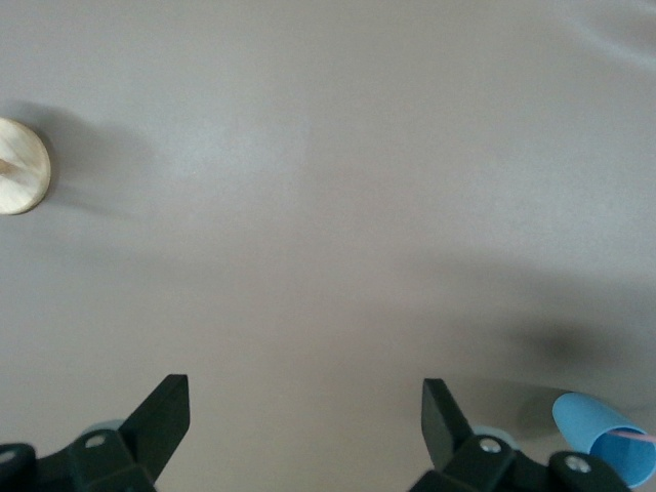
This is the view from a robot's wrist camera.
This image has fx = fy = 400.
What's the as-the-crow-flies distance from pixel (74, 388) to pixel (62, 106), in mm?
roughly 408 mm
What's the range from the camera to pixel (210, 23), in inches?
Somewhere near 20.2 in.
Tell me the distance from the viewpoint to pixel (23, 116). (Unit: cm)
Close to 54.2 cm.
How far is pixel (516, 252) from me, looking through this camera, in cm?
Depth: 52.8 cm.
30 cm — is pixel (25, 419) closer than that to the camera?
no
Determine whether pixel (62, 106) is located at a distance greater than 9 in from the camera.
yes
